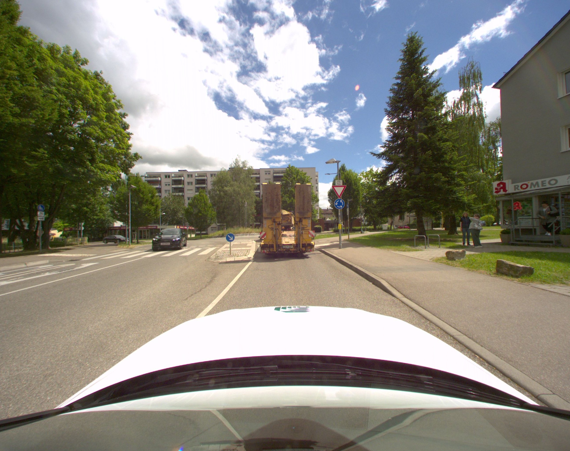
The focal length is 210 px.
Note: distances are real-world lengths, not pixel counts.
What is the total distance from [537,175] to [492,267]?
10.7m

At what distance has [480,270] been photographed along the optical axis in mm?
5803

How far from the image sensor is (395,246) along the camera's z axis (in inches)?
467

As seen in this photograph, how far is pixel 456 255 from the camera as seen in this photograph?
7441 millimetres

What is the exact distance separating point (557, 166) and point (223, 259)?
17.5 metres

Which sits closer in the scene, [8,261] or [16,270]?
[16,270]

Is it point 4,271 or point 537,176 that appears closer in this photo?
point 4,271

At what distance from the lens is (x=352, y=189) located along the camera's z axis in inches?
1179

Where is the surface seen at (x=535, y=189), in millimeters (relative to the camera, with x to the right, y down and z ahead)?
(13577, -1933, 11378)

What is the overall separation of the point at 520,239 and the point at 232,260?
579 inches

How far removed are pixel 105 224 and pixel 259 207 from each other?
1420 inches

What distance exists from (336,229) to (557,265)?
52553mm

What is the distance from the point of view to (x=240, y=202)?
53477mm

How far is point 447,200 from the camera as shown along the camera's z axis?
48.7ft

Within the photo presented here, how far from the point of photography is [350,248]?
12262mm

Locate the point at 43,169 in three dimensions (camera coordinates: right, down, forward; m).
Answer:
(-14.55, -3.34, 13.17)

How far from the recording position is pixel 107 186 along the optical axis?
17322mm

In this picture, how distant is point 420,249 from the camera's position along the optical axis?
34.2 feet

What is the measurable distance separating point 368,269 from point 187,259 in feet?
27.5

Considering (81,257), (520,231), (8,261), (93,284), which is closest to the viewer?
(93,284)

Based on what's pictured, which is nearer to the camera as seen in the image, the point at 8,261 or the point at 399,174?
the point at 8,261

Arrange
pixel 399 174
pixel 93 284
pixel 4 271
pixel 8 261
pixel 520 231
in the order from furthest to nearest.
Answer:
pixel 399 174, pixel 520 231, pixel 8 261, pixel 4 271, pixel 93 284

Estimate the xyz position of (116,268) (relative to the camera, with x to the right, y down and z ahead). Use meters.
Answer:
(-6.80, 1.70, 8.79)
